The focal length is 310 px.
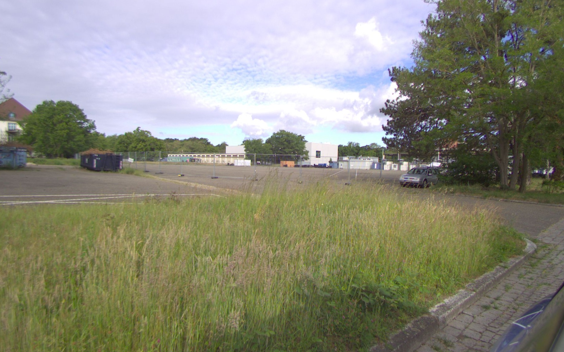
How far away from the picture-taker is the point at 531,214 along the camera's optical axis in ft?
34.9

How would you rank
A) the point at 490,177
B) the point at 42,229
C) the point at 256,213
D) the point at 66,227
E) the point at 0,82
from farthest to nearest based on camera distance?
the point at 0,82
the point at 490,177
the point at 256,213
the point at 66,227
the point at 42,229

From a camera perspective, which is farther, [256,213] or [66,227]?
[256,213]

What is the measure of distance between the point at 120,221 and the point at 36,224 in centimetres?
125

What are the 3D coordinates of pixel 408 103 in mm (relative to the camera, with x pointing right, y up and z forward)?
(9093, 5042, 22167)

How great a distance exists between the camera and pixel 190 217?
5.51 meters

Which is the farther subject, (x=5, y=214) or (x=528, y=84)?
(x=528, y=84)

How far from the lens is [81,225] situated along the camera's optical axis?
14.7ft

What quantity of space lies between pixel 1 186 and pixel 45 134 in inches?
2538

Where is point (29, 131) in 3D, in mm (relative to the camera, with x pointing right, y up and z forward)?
(-59481, 10058, 70944)

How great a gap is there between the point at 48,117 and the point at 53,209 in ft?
237

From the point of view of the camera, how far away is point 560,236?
7.58 meters

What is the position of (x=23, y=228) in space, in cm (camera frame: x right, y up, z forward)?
(-363, -71, 425)

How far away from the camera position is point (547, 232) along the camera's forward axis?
26.4ft

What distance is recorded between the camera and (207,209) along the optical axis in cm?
643

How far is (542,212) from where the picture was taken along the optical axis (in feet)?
36.1

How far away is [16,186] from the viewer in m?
11.0

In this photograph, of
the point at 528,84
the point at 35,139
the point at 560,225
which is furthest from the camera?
the point at 35,139

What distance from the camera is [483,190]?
55.7ft

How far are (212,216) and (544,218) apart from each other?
10412mm

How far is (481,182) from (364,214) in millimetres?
17582

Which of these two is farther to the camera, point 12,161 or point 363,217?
point 12,161

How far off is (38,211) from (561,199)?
19995mm
